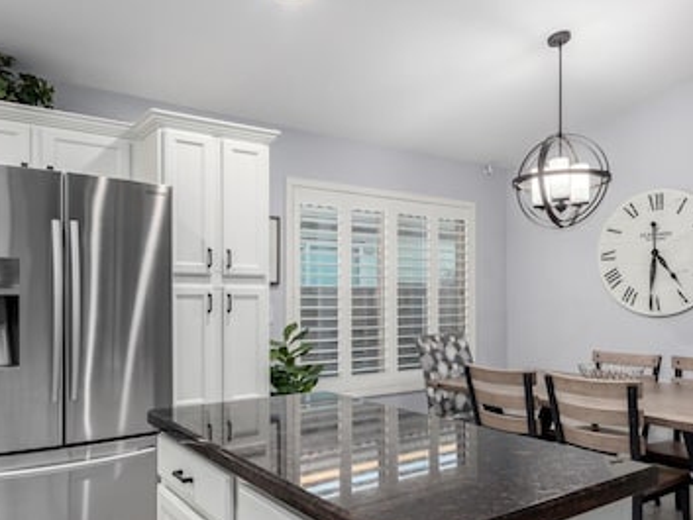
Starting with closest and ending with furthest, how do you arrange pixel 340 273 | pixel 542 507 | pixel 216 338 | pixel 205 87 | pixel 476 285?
pixel 542 507 < pixel 216 338 < pixel 205 87 < pixel 340 273 < pixel 476 285

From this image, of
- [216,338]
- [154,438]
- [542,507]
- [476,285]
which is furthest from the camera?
[476,285]

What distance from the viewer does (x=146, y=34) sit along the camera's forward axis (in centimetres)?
318

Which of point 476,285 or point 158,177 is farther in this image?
point 476,285

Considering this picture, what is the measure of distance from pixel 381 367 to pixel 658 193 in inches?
97.7

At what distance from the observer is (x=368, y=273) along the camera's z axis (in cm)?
475

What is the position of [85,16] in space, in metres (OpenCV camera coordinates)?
(-1.27, -1.18, 2.98)

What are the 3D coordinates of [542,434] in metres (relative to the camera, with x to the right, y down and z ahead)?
(1.03, 0.92, 3.02)

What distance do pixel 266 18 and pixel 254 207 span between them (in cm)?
99

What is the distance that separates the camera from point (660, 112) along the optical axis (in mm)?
4494

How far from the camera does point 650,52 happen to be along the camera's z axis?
3971mm

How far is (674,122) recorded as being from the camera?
4.40 meters

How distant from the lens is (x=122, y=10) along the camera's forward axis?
9.81 ft

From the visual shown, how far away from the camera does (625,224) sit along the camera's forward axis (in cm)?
461

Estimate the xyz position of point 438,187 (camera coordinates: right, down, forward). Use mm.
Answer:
(812, -624, 5237)

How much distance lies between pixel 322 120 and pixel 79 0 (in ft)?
6.10

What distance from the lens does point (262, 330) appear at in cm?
334

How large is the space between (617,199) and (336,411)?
11.9ft

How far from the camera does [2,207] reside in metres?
2.39

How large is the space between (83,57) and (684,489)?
391 cm

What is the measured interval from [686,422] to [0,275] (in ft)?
9.41
